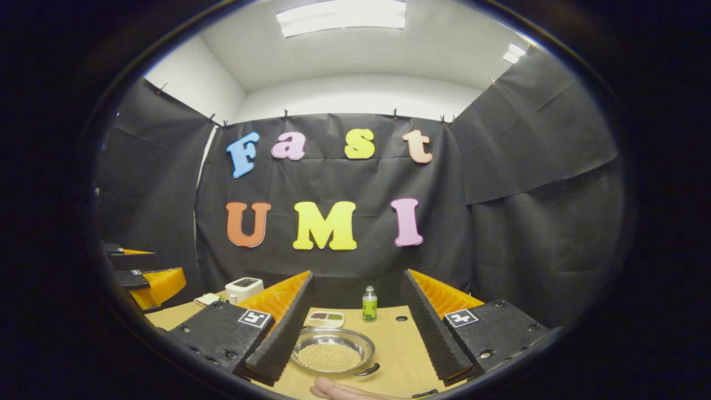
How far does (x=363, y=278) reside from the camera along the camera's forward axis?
95.5 cm

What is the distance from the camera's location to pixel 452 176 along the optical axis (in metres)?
1.08

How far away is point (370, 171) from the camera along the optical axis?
1.13 meters

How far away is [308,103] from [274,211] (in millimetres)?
1859

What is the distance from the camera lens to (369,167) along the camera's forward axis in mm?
1138

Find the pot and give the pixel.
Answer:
(333, 351)

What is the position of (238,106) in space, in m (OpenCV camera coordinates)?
(-1.963, -1.847, 2.029)

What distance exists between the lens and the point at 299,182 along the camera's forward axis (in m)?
1.09

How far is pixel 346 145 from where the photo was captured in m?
1.18

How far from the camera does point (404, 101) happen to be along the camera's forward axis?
1.91 metres

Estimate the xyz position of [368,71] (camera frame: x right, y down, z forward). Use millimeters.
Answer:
(195, -2396, 2072)

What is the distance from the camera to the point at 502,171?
2.327 ft

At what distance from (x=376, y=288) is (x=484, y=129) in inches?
51.89

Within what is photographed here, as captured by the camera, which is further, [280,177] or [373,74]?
[373,74]

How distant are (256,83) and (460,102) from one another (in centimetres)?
333.0

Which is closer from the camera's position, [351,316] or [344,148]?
[351,316]

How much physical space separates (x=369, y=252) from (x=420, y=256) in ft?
1.03

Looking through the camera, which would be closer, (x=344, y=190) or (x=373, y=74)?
(x=344, y=190)
